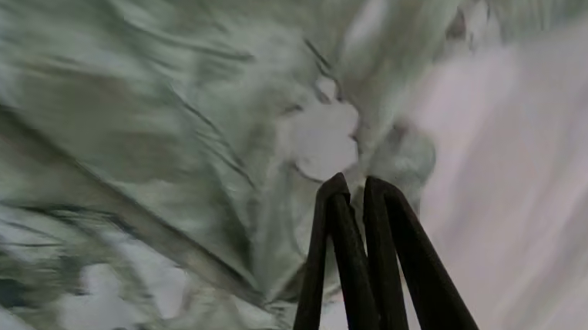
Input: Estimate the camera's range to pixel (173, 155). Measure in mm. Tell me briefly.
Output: From the viewpoint of this photo, pixel (173, 155) is 189 mm away.
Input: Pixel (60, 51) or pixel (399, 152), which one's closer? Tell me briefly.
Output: In the depth comparison of pixel (399, 152) and pixel (60, 51), the closer one is pixel (60, 51).
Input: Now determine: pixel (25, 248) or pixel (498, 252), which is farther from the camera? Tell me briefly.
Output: Between pixel (25, 248) and pixel (498, 252), the greater distance from the camera belongs to pixel (498, 252).
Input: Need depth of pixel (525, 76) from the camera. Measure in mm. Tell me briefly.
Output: The z-distance from the camera to pixel (525, 76) is 202 mm.
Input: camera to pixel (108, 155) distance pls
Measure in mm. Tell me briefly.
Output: The estimated depth of pixel (108, 155) from the camera is 182 mm.
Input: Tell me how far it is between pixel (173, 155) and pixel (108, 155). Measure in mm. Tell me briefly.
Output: The Euclidean distance from pixel (173, 155) to pixel (108, 155) measures 22 mm.
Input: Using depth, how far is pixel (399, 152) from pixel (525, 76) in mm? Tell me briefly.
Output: Pixel (399, 152) and pixel (525, 76) are 60 mm apart.
